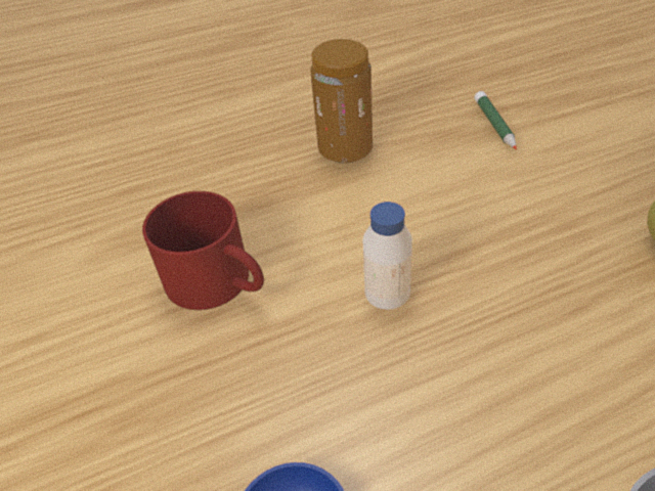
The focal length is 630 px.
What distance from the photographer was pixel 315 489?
1.539 feet

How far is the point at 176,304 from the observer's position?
615mm

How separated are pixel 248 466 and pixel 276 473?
36 millimetres

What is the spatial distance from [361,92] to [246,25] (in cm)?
41.7

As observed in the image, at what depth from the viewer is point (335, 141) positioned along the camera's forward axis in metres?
0.73

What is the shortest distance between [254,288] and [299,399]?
0.370ft

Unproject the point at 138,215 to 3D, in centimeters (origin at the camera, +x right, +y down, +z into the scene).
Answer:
(-20.9, -3.4, 71.2)

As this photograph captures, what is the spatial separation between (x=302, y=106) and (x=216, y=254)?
344 millimetres

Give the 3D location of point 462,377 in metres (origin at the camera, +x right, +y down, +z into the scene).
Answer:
(0.116, 0.114, 0.536)

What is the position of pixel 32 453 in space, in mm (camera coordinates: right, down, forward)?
(-236, 167, 518)

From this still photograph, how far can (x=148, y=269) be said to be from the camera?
2.142 feet

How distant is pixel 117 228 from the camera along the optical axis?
0.70 meters

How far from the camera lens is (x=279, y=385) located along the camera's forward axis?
0.55 meters

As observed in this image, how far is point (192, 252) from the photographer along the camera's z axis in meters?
0.56

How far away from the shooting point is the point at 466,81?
86.6 cm

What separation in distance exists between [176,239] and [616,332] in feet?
1.41

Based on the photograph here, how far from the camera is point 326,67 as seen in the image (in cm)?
66.4
